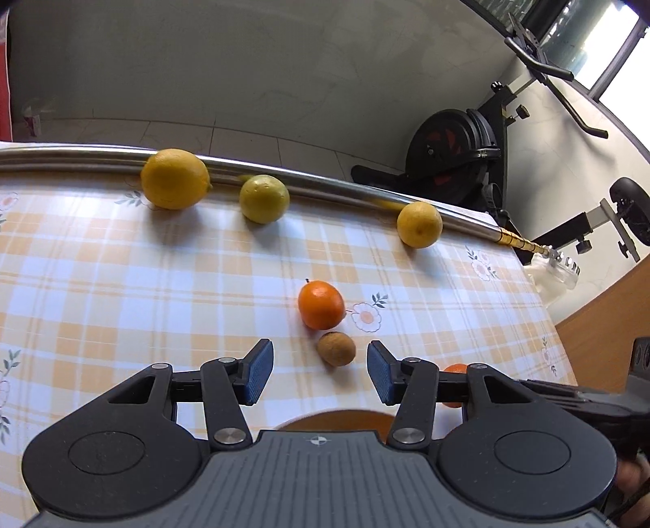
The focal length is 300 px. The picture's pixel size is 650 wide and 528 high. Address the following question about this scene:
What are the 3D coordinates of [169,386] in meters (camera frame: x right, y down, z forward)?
(-0.045, 0.034, 0.079)

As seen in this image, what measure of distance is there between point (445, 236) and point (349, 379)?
27.9 centimetres

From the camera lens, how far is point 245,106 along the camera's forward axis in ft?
3.711

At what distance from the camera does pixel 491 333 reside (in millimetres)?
332

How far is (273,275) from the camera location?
0.848 feet

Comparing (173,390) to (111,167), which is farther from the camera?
(111,167)

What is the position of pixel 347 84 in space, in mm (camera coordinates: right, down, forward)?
(118, -815, 1121)

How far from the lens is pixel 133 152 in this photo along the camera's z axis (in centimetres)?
24.3

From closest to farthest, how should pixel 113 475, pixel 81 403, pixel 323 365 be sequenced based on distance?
pixel 113 475
pixel 81 403
pixel 323 365

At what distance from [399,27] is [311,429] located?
1.361 m

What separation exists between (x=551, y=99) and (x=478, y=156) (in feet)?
1.761

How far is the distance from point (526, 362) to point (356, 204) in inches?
12.36

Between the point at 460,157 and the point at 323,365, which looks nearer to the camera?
the point at 323,365

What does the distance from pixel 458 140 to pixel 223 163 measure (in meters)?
1.087

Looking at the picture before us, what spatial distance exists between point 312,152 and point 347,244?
1.148 meters

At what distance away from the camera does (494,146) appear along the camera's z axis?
2.981 ft

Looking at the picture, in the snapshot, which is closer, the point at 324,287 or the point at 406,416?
the point at 406,416

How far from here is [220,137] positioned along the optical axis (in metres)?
1.160

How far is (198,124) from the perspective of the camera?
1.147m

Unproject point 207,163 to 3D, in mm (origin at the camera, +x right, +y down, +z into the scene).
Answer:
(-111, -110, 273)

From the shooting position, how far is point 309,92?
1.133 metres

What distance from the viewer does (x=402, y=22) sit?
34.58 inches

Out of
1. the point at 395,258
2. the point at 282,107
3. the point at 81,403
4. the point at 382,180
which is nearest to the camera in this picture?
the point at 81,403
